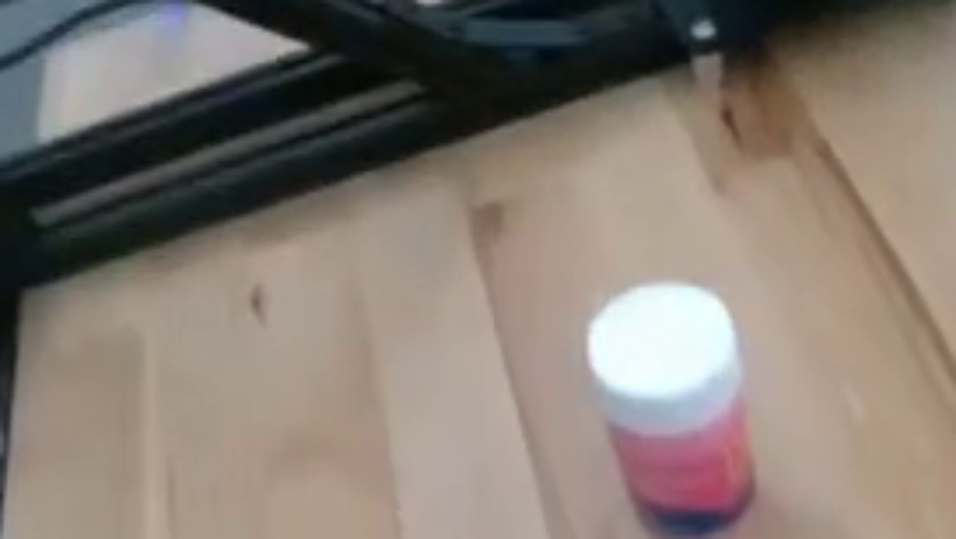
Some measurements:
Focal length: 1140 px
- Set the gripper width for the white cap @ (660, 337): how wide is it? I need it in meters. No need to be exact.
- 0.04 m
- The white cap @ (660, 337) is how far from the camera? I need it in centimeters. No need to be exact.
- 29 cm
